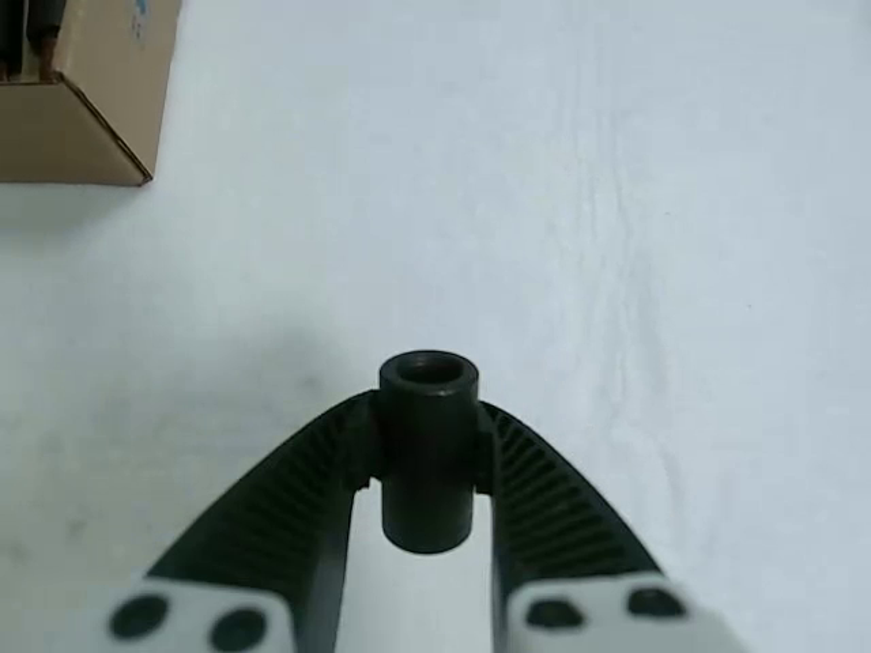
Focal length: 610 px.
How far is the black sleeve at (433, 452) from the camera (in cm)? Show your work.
Actual span ≈ 4.3 cm
Edge pixels: (429, 351), (438, 552)
Apparent span = sqrt((438 - 429)^2 + (552 - 351)^2) = 201 px
Depth = focal length * actual span / apparent span = 610 * 4.3 / 201 = 13.0 cm
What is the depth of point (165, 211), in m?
0.20
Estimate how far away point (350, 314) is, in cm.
19.0
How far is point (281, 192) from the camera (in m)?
0.20
